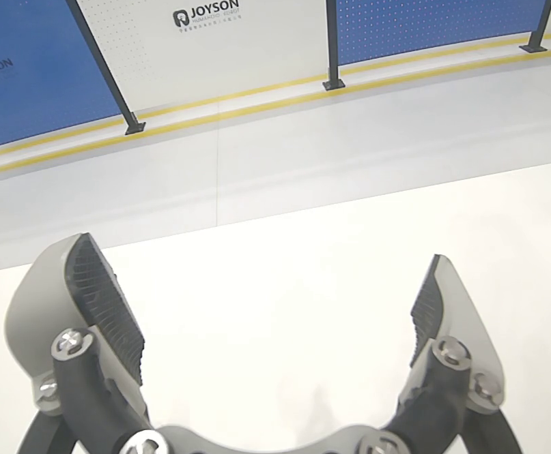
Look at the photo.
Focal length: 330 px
Comparing how far pixel 468,137 and pixel 27,129 are from the camera, the nearer is pixel 468,137.
Comparing how far pixel 403,131 and pixel 229,277 are from the camera, the nearer is pixel 229,277.
Comparing how far pixel 29,78 and pixel 199,294 are from the camera, the nearer is pixel 199,294.
The z-distance from the camera to pixel 253,21 is 1.95 m.
